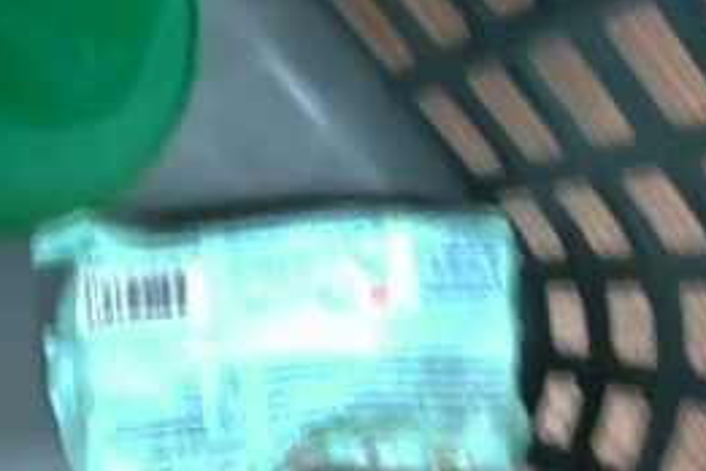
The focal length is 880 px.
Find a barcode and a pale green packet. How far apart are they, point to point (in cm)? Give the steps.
Barcode: at (131, 296), depth ≈ 20.3 cm
Pale green packet: at (274, 347), depth ≈ 21.2 cm
Offset in the image plane ≈ 3.5 cm
Depth offset = 21.2 - 20.3 = 0.9 cm
Straight-line distance = √(offset in the image plane² + depth offset²) = √(3.5² + 0.9²) = 3.6 cm
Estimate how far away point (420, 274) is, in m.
0.217
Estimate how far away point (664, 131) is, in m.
0.170
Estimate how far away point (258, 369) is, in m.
0.212
